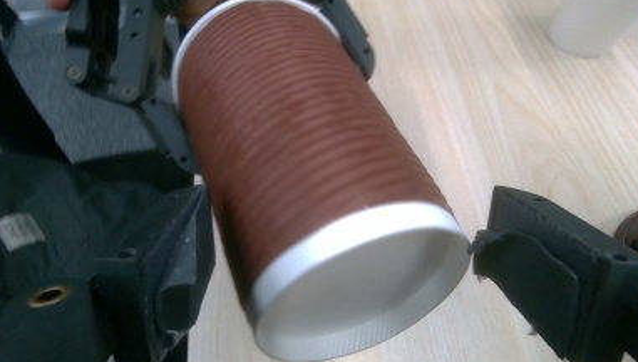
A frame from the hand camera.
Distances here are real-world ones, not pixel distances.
The straight-line distance between the spot at pixel (521, 193) and the spot at pixel (360, 84) is 68 mm.
The straight-line distance between the spot at pixel (292, 175) and the spot at pixel (151, 341) is 54 mm.
The straight-line distance between the spot at pixel (518, 292) and the spot at pixel (603, 315) is 19 mm.
The camera sees the spot at pixel (41, 4) at a depth of 1164 mm.
The distance between the lens and the spot at pixel (360, 84) is 134 mm.
